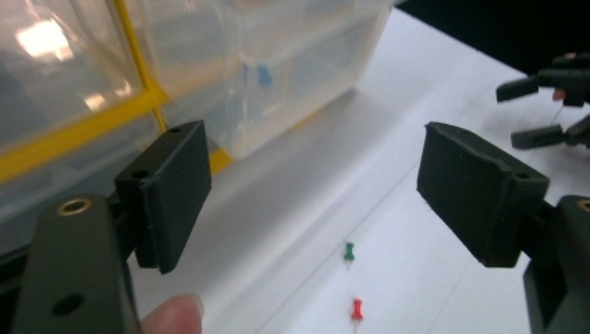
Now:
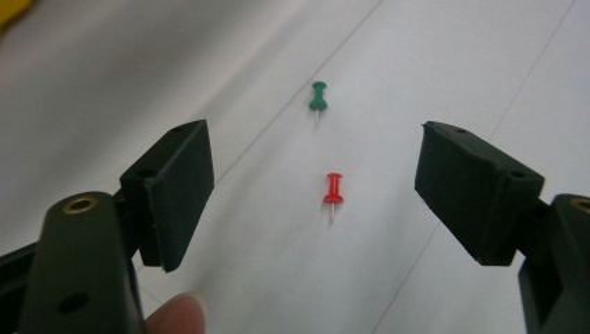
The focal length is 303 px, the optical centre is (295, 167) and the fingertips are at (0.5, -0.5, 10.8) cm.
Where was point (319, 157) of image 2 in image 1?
[349, 289]
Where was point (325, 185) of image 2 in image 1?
[352, 308]
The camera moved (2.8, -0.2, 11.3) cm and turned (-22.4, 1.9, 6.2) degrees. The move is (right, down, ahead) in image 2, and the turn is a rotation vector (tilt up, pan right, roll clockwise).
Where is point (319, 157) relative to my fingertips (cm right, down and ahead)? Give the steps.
Same point in image 1: (349, 289)
Lens distortion: small
With the camera's turn undone = (349, 289) rotated by (22.4, -1.9, -6.2) degrees = (341, 159)
Shift in x = 341 - 319 = 22 px
Pixels from centre = 341 - 295 = 46 px
Depth = (focal length × move right - pixels from centre × move ahead) / shift = (303 × 2.8 - 46 × 11.3) / 22 = (848.4 - 519.8) / 22 = 328.6 / 22 = 14.9 cm
Right of the camera = (x - centre x) × depth / focal length = (319 - 295) × 14.9 / 303 = 1.2 cm
Down from the camera = (y - centre y) × depth / focal length = (157 - 167) × 14.9 / 303 = -0.5 cm
Offset = (right, down, depth) - fingertips = (1.2, -0.5, 14.9) - (0.5, -0.5, 10.8) = (0.7, 0.0, 4.1) cm
If I closed now, would that point be between the fingertips? no
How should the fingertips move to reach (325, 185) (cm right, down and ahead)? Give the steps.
Same point in image 1: (352, 308)
Lens distortion: small, but the shift is too small to rely on once the turn is undone
Depth by eye ≈ 14.1 cm
Right of the camera = (x - centre x) × depth / focal length = (325 - 295) × 14.1 / 303 = 1.4 cm
Down from the camera = (y - centre y) × depth / focal length = (185 - 167) × 14.1 / 303 = 0.8 cm
Offset = (right, down, depth) - fingertips = (1.4, 0.8, 14.1) - (0.5, -0.5, 10.8) = (0.9, 1.3, 3.3) cm
If I closed now, would that point be between the fingertips? no
